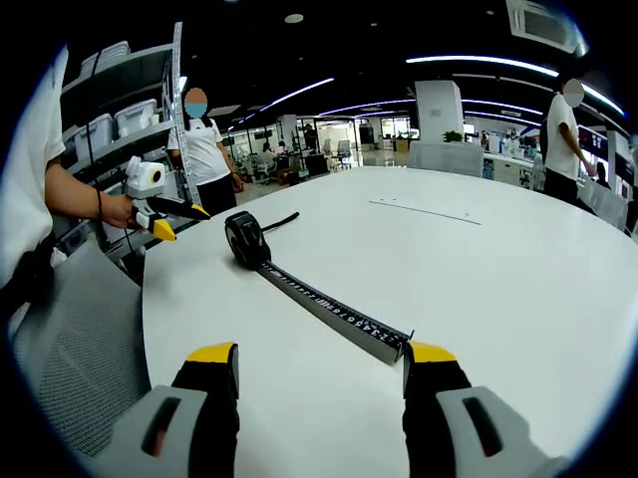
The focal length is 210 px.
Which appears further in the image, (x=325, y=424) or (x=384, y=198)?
(x=384, y=198)

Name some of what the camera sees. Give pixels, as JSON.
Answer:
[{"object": "grey mesh chair", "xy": [71, 338]}]

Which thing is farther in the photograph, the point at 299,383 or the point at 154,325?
the point at 154,325

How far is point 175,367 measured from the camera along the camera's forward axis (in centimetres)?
16.0

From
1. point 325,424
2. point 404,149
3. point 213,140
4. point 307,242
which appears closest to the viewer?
point 325,424

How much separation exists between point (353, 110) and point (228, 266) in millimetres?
6080

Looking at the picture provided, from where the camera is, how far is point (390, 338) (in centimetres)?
16.3

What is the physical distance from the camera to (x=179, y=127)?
0.780m

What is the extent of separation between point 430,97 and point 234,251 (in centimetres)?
551.7

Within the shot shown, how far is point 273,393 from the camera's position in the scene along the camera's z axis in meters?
0.142

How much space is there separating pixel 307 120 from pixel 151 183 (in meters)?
6.004

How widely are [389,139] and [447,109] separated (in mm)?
1871

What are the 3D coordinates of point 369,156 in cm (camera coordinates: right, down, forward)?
(122.8, -233.0, 509.8)

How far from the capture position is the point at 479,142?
139.12 inches

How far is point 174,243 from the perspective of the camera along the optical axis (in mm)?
498

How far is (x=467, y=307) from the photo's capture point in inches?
7.42

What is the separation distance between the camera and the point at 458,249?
0.289 metres

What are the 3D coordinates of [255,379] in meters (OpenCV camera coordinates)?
(-0.060, 0.121, 0.155)
